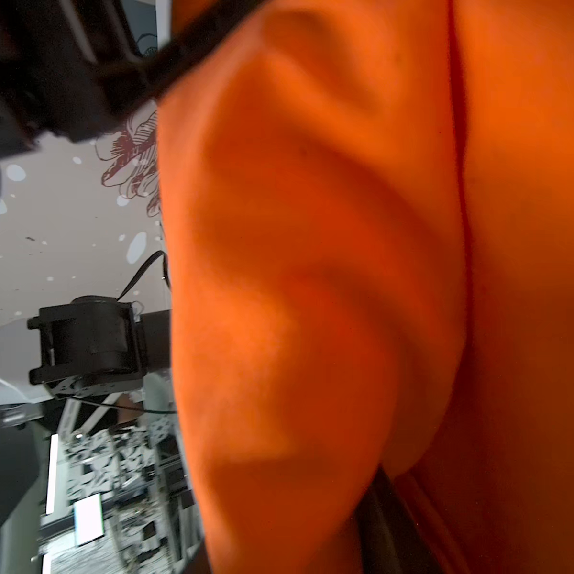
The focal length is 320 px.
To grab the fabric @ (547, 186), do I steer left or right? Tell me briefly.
The side of the gripper that the fabric @ (547, 186) is on is the right.
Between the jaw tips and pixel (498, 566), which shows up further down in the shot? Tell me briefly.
In the shot, pixel (498, 566) appears further down.
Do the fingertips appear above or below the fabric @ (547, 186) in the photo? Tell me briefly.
The fingertips appear below the fabric @ (547, 186) in the photo.
